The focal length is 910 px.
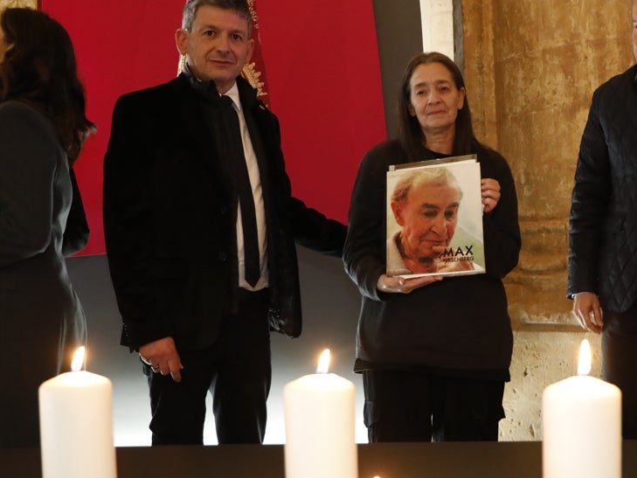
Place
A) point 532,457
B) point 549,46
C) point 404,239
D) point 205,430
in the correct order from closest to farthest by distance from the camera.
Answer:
point 532,457 < point 404,239 < point 549,46 < point 205,430

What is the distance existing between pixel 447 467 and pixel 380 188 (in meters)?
1.39

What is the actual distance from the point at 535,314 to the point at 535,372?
23 cm

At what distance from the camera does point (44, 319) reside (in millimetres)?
2305

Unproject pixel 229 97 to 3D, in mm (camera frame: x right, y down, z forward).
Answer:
(-238, -382, 2516)

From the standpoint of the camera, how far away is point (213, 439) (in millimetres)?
4086

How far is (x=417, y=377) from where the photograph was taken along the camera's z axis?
241 cm

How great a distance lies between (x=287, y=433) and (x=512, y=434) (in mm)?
2871

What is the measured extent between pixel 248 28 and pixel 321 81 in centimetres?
142

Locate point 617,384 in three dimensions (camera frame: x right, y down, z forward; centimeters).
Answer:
(85, 41, 252)

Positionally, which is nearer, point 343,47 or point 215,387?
point 215,387

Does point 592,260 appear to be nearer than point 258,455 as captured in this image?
No

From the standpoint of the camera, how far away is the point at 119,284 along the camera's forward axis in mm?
2368

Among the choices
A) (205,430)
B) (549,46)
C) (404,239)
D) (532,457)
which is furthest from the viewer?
(205,430)

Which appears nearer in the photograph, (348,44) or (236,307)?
(236,307)

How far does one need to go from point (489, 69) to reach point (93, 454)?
2965 mm

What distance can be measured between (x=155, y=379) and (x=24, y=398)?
329 mm

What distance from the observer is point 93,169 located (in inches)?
150

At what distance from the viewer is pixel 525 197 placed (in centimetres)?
348

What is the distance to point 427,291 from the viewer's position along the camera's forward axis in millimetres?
2399

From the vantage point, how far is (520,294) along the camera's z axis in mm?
3514

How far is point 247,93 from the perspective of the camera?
2571 millimetres

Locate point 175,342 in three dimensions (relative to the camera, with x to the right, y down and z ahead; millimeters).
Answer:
(-364, 266, 2365)
